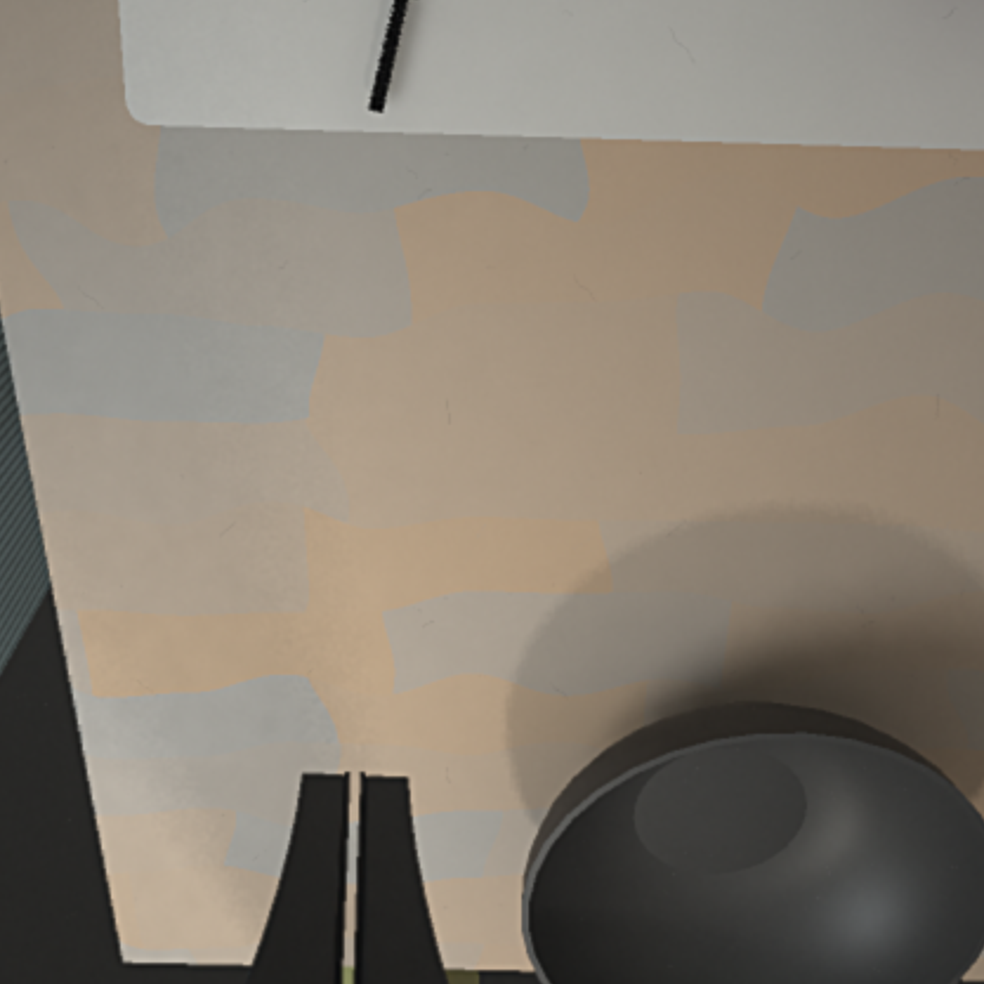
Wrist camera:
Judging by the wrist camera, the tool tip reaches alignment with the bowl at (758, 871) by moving down.
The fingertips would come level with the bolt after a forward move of 0.273m.
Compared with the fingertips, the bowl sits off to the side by 0.185m right.
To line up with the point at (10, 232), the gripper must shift left.
